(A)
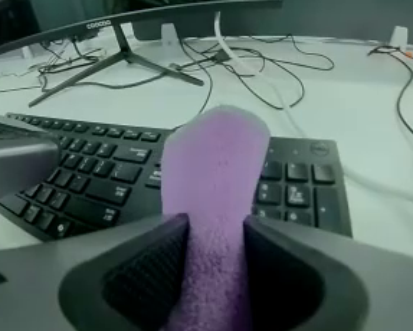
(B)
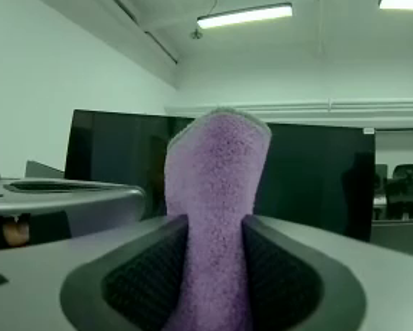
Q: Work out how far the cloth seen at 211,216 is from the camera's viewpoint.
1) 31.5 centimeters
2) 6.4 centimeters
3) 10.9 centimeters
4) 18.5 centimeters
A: 3
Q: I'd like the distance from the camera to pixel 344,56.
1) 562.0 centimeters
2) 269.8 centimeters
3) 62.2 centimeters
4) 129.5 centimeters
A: 2
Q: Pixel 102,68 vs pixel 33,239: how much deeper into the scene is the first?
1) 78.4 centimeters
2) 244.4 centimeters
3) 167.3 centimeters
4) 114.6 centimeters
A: 2
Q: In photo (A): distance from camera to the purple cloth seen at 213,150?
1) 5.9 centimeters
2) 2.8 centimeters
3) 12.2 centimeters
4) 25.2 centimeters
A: 3
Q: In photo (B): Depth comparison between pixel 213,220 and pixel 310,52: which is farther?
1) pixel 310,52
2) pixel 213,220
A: 1
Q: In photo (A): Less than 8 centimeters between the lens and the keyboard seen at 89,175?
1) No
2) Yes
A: 1
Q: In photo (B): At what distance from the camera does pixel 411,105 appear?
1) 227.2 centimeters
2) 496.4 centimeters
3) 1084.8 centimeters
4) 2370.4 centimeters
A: 1
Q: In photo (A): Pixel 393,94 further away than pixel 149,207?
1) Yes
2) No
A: 1
